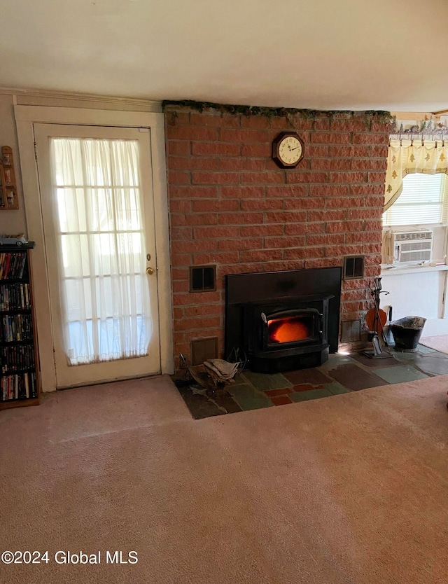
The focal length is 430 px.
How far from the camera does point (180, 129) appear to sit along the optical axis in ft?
11.3

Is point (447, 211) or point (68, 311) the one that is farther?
point (447, 211)

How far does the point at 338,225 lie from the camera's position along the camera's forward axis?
4.13 m

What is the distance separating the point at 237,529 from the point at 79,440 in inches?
50.3

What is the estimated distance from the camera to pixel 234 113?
3.58 meters

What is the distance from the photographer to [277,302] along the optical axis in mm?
3861

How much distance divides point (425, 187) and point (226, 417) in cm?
346

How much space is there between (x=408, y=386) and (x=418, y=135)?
8.59 ft

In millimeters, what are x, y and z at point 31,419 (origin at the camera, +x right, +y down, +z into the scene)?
(-1374, 905, 3051)

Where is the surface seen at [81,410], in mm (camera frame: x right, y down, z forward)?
(-1062, 884, 3191)

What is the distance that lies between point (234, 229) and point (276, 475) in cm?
208

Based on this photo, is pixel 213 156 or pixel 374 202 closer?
pixel 213 156

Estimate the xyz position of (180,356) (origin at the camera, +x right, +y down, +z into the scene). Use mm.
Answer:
(-381, 558, 3732)

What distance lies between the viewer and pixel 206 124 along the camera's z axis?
3516 millimetres

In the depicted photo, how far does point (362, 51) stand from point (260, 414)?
2.36 meters

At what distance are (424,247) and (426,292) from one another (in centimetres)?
54

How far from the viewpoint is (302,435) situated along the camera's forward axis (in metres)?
2.82

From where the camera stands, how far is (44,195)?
3.24m

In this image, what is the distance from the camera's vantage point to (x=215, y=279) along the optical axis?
374cm

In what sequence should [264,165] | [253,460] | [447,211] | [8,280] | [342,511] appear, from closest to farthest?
1. [342,511]
2. [253,460]
3. [8,280]
4. [264,165]
5. [447,211]

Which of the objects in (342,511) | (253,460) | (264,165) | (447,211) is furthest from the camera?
(447,211)

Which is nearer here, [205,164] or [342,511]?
[342,511]

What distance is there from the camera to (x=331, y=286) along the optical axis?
4.16 meters
